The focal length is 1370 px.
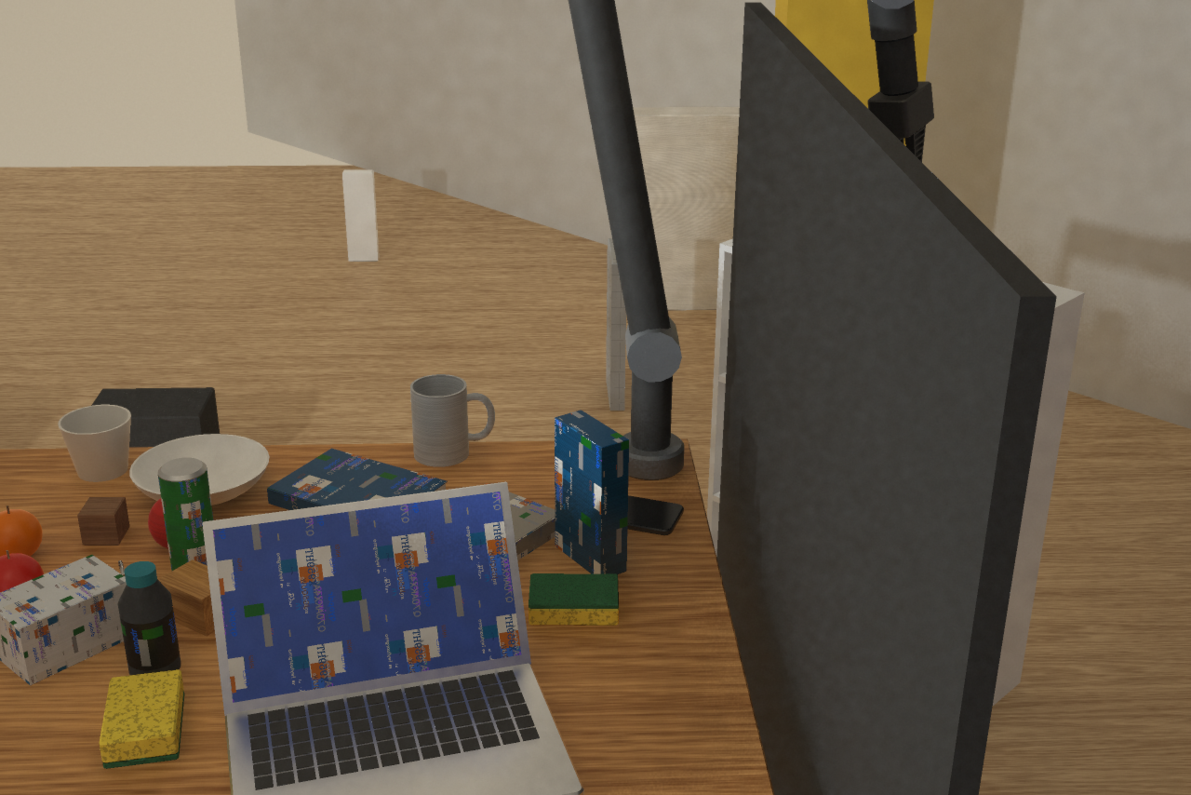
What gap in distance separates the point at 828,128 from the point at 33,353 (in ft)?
11.26

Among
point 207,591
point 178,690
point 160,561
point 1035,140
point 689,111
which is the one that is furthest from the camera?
point 689,111

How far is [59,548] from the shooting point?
5.340ft

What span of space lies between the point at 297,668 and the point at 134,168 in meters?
5.07

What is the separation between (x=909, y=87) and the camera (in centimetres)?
159.6

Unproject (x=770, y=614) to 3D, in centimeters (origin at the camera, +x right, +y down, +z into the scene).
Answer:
(19.8, 24.5, 154.7)

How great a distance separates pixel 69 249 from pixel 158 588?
394.7 cm

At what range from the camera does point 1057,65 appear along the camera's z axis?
11.896 ft

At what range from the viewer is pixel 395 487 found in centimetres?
172.5

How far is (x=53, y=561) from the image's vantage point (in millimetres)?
1601

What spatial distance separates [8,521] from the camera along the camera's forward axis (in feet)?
5.16

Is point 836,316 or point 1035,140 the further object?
point 1035,140

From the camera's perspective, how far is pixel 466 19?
521.8cm

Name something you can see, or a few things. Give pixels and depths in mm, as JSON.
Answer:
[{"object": "box", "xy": [591, 492], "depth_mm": 1539}, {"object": "block", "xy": [103, 520], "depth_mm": 1620}]

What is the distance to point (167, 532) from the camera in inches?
61.00

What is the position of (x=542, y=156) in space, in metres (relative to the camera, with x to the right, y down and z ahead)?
(-0.198, -0.904, 5.145)

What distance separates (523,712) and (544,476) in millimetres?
513

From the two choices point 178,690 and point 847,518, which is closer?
point 847,518
